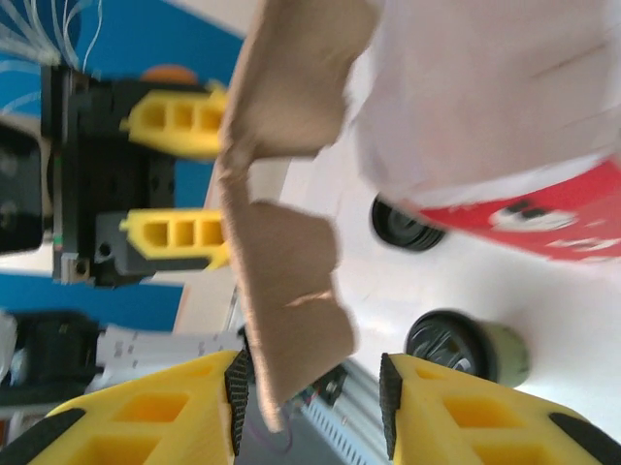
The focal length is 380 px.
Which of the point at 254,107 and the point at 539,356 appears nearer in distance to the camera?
the point at 254,107

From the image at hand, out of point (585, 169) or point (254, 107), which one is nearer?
point (254, 107)

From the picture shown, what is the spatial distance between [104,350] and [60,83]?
358 millimetres

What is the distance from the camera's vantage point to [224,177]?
0.136 meters

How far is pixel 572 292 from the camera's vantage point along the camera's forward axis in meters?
0.360

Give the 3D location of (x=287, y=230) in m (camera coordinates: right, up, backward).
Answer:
(-0.008, 0.001, -0.144)

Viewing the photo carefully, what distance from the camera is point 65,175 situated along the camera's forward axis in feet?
0.522

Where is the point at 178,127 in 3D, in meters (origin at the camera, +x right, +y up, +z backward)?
(-0.054, 0.044, -0.157)

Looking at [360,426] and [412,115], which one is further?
[360,426]

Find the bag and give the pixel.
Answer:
[506, 126]

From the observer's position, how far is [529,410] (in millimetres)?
65

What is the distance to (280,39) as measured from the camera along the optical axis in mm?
129

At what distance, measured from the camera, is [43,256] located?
673 mm

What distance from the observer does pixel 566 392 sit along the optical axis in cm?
35.1

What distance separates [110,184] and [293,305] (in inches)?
4.09

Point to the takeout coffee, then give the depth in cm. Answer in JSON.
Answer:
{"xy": [466, 344], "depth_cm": 31.1}

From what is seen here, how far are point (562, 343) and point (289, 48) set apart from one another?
37.9 cm

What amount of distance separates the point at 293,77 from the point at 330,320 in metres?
0.093

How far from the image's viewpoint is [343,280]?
0.617 metres
